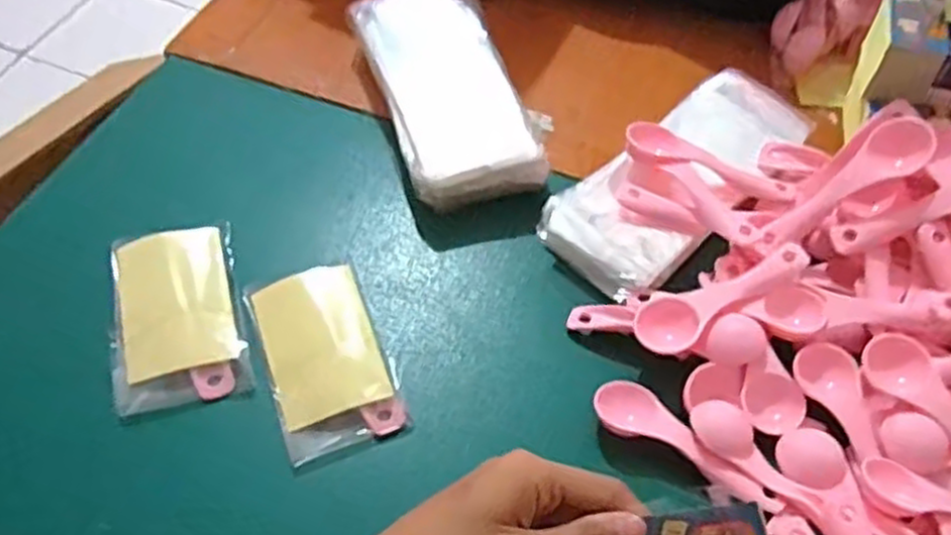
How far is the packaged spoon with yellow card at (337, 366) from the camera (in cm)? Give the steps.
Edge pixels: (294, 274), (353, 447)
Physical size ≈ 10.4 cm
Size in pixels = √((353 - 294)² + (447 - 274)²) = 183 px
Focal length ≈ 770 px
Distance = focal length × physical size / size in pixels = 770 × 10.4 / 183 = 43.8 cm
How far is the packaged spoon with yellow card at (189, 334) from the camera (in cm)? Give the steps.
Edge pixels: (182, 228), (180, 407)
Physical size ≈ 10.2 cm
Size in pixels = √((182 - 180)² + (407 - 228)²) = 179 px
Distance = focal length × physical size / size in pixels = 770 × 10.2 / 179 = 43.9 cm
